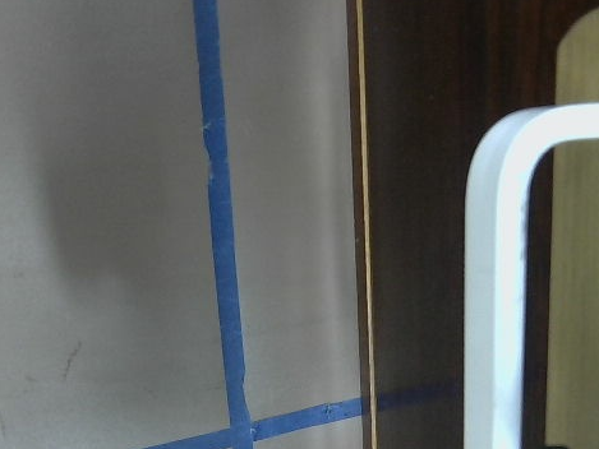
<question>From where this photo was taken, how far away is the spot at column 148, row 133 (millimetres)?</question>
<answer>About 251 mm.</answer>
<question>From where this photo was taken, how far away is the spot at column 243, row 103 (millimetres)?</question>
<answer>About 262 mm.</answer>
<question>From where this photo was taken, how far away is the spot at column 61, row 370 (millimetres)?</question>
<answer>About 251 mm.</answer>
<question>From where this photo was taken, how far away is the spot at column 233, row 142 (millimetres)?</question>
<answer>About 262 mm.</answer>
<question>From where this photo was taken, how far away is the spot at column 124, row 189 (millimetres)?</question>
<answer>About 250 mm.</answer>
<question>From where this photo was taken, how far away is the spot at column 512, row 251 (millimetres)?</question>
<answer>About 124 mm.</answer>
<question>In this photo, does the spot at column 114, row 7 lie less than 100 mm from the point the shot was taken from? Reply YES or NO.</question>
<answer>NO.</answer>
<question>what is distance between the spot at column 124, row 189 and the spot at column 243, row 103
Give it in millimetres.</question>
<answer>About 63 mm.</answer>
